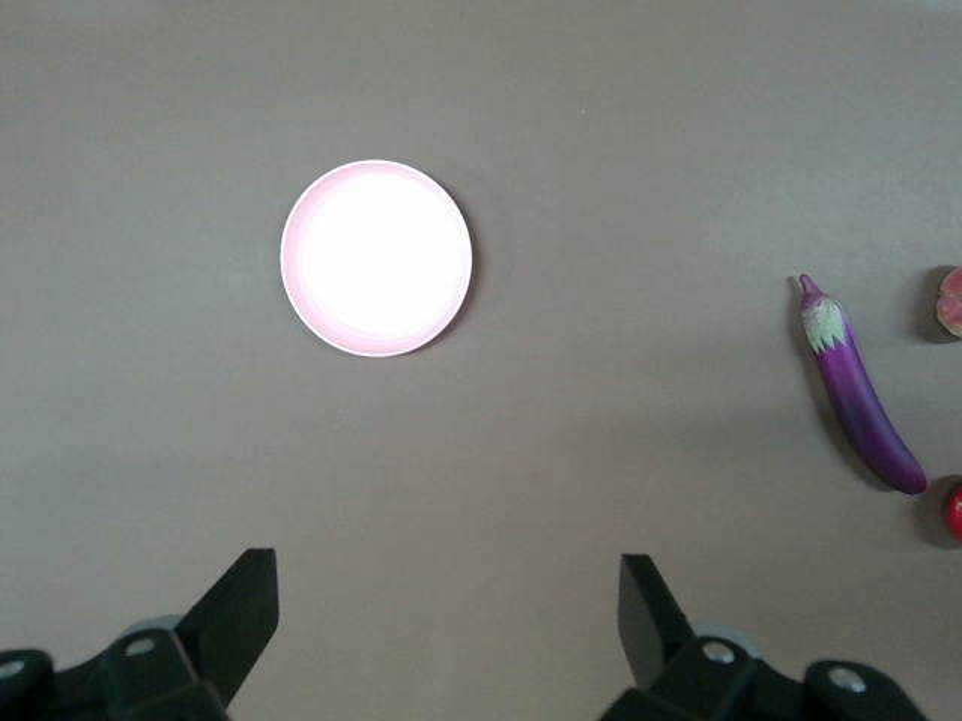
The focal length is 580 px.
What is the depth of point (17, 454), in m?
0.668
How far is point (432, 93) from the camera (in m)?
0.595
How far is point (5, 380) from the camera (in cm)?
66.0
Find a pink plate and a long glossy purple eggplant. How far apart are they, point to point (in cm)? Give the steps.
Pink plate: at (376, 244), depth ≈ 60.9 cm
Long glossy purple eggplant: at (863, 419), depth ≈ 57.2 cm
Gap across the image ≈ 52.0 cm
Depth gap = 60.9 − 57.2 = 3.7 cm
Straight-line distance = √(gap across the image² + depth gap²) = √(52.0² + 3.7²) = 52.1 cm
